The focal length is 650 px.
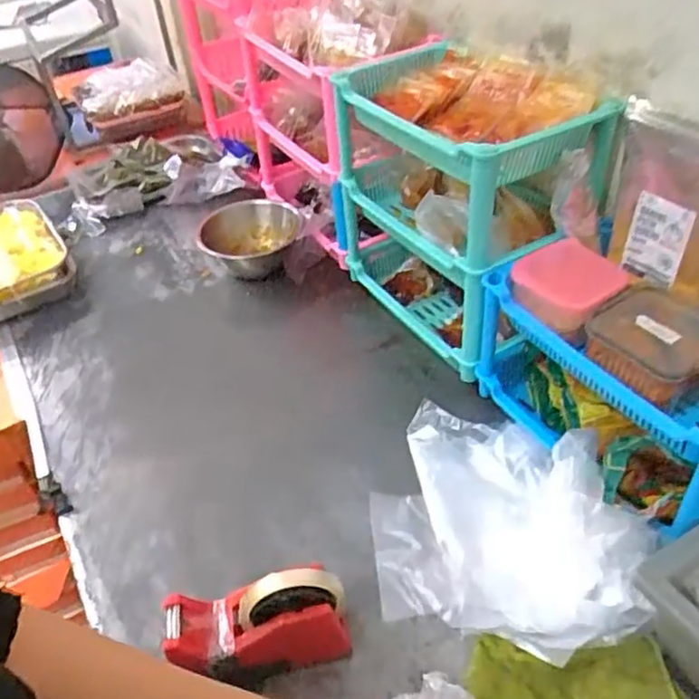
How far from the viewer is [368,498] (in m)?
0.746

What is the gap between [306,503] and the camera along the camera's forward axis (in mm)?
747

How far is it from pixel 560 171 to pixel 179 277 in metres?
0.715

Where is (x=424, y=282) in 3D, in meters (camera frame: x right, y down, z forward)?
(0.117, -0.106, 1.013)

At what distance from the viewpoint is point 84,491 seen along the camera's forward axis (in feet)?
2.572

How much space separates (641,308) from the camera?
2.175 ft

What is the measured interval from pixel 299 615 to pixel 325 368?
420 mm

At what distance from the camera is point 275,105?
118.1 centimetres

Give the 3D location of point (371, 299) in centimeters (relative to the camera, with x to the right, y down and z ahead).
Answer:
(3.5, -8.0, 102.5)

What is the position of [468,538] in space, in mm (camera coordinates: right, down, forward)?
(128, 204, 697)

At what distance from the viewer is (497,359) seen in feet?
2.833

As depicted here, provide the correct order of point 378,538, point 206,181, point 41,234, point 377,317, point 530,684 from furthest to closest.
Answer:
point 206,181
point 41,234
point 377,317
point 378,538
point 530,684

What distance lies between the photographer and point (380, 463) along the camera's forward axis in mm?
782

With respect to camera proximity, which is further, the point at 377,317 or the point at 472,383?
the point at 377,317

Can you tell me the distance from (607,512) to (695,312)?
0.217 meters

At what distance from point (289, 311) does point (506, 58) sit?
48.6cm

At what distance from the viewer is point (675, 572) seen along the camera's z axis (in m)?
0.525

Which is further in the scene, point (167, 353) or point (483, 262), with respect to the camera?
point (167, 353)

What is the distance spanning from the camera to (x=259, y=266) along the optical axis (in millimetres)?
1103

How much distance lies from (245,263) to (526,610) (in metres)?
0.714

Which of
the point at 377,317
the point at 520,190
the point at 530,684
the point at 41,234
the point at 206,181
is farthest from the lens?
the point at 206,181

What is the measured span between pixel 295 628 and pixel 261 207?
0.792 meters
